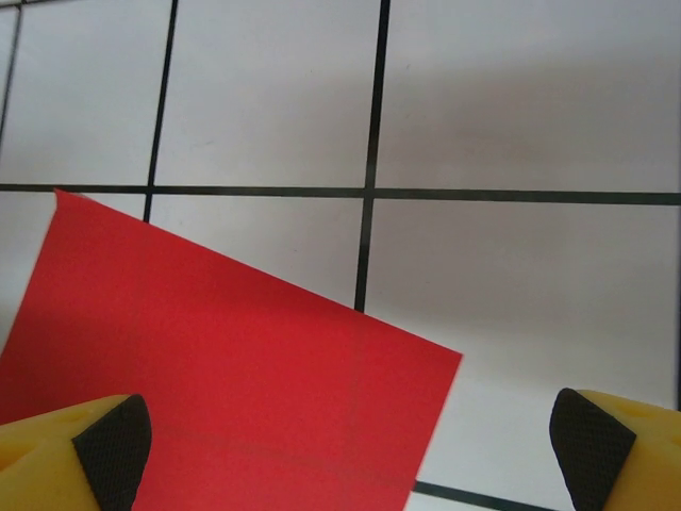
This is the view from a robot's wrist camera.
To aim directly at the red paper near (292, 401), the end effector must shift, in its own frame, down.
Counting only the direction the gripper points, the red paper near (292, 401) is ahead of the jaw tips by 4.8 centimeters.
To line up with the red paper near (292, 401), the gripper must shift left.
